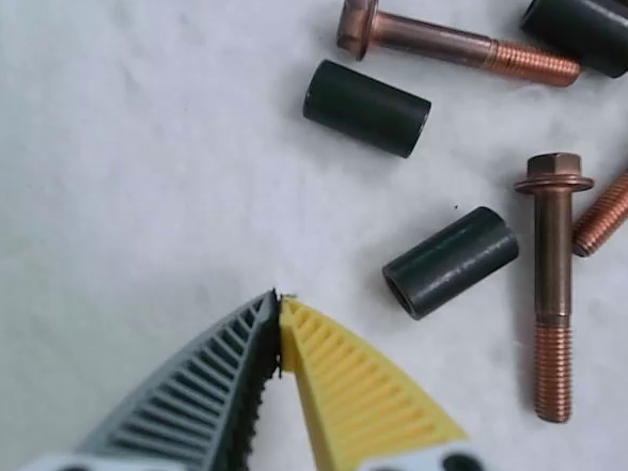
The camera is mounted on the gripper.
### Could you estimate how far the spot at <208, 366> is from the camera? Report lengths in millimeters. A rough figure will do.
Looks like 106 mm.

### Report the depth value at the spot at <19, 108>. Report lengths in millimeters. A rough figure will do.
173 mm or so.

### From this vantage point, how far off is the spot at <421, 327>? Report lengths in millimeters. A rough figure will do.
Around 153 mm.

